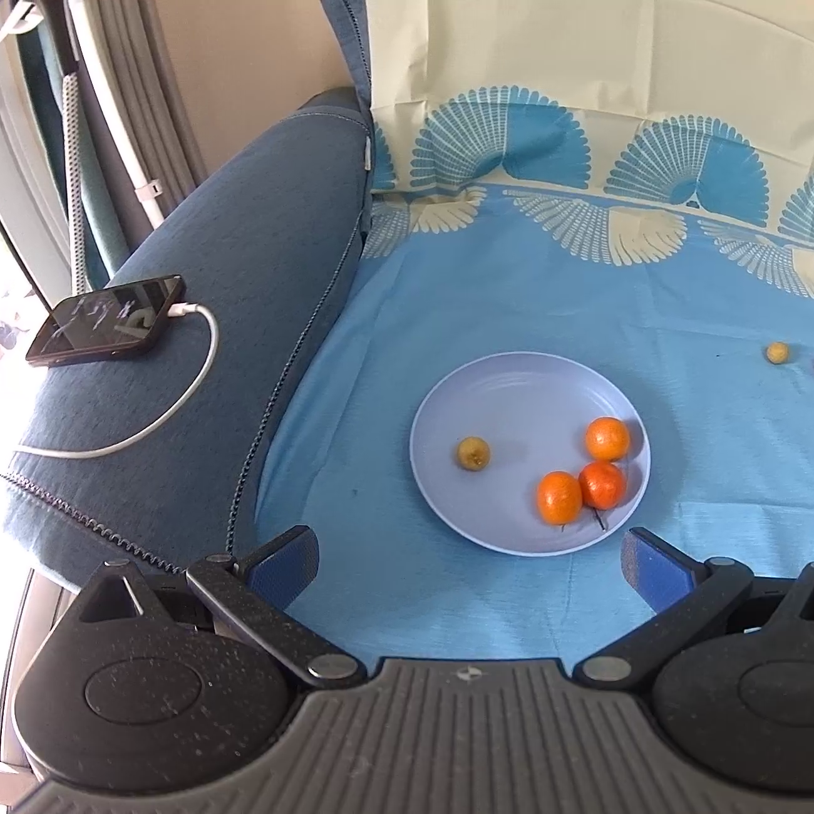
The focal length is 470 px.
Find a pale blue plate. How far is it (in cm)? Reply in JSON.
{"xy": [533, 405], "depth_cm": 40.5}
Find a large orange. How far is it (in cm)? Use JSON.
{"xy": [560, 498], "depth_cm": 32.8}
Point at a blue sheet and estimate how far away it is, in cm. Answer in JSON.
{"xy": [752, 481], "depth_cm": 35.7}
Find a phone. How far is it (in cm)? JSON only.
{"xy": [108, 323], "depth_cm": 25.7}
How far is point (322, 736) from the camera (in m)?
0.045
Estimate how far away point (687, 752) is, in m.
0.041
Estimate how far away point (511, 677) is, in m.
0.058
